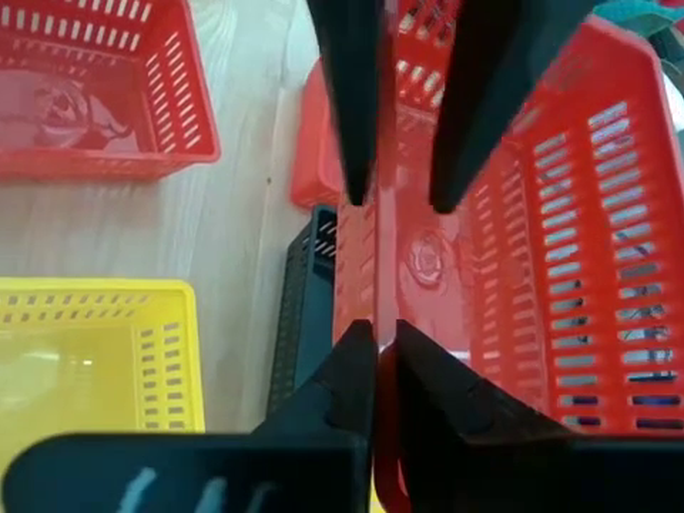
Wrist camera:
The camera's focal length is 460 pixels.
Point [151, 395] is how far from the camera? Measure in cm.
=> 24 centimeters
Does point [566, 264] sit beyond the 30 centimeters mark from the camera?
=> no
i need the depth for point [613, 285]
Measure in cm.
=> 19 centimeters
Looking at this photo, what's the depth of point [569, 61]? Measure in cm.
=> 20 centimeters
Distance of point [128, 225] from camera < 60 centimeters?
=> yes
